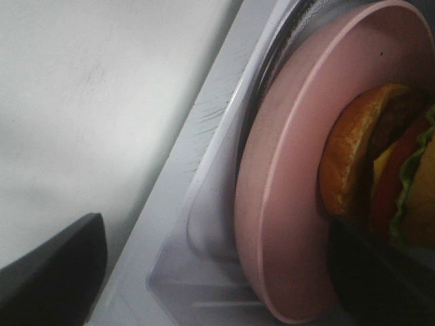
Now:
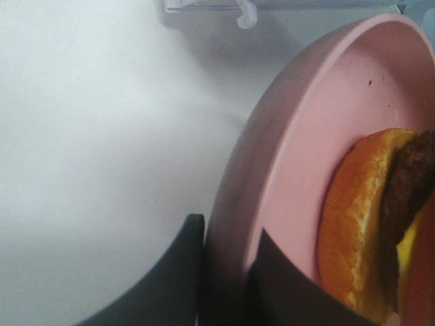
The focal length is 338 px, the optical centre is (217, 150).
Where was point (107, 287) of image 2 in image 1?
out of view
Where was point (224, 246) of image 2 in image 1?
moved
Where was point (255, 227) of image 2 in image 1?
moved
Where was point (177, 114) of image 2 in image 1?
out of view
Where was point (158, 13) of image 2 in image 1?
out of view
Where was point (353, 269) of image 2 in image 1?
moved
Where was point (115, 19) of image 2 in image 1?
out of view
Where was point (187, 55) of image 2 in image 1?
out of view
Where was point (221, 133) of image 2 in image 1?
out of view
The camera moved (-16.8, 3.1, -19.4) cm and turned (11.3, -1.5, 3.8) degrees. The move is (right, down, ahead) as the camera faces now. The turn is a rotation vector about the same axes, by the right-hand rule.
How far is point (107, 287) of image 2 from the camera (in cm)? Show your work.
Match in image 1: out of view, so can't triangulate
Estimated depth ~ 23.7 cm
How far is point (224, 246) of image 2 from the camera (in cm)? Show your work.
Match in image 1: it moved, so can't triangulate
Estimated depth ~ 8.5 cm
